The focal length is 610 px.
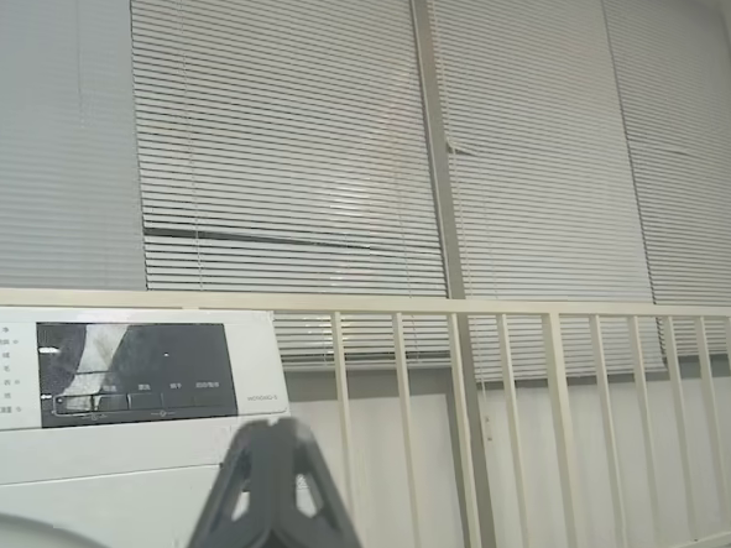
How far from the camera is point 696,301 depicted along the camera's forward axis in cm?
198.4

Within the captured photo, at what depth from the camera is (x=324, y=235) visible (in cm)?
145.6

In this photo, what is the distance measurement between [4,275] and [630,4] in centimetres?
207.5

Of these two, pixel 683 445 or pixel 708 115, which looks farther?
pixel 708 115

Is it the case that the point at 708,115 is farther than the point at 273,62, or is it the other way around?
the point at 708,115

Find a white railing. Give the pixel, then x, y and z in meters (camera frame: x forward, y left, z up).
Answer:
(551, 439), at (1.561, -0.457, -0.417)

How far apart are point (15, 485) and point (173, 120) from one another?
1.109m

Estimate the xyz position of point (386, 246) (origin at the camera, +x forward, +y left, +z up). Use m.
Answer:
(1.521, -0.047, 0.062)

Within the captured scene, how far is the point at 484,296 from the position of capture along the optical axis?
5.238ft

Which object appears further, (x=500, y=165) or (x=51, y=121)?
(x=500, y=165)

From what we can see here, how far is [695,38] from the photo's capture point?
7.576 ft

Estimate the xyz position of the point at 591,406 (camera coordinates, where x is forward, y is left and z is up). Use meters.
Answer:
(1.609, -0.569, -0.341)

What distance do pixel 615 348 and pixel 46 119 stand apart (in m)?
1.486

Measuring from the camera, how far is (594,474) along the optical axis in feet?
5.144

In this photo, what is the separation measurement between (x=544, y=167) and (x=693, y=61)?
0.877m

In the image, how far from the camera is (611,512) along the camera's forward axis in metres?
1.569

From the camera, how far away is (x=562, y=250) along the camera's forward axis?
69.44 inches

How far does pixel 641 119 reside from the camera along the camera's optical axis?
2.066 meters
